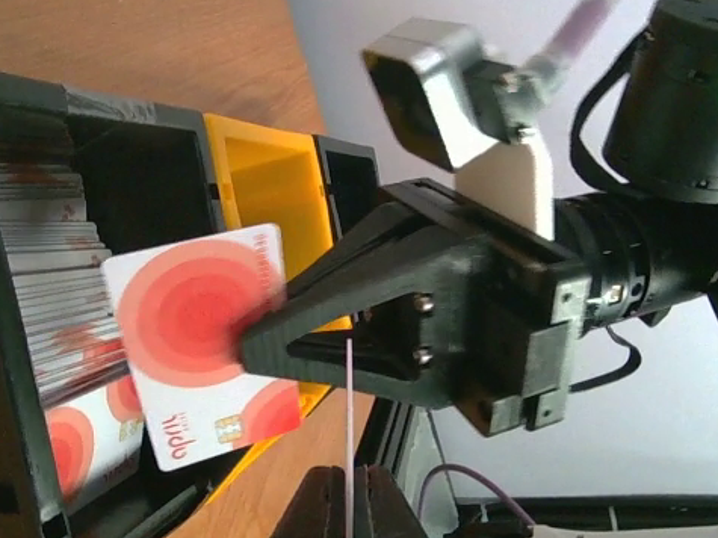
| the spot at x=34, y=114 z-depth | 0.17 m |
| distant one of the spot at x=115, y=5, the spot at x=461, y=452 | the spot at x=461, y=452 |
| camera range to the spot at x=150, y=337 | 0.18 m |
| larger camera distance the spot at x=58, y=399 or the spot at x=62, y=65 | the spot at x=62, y=65 |
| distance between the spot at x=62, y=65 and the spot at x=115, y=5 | 0.07 m |
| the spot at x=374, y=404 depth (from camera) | 0.62 m |
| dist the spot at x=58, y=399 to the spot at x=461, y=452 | 0.68 m |
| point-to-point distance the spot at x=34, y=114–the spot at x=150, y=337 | 0.08 m |
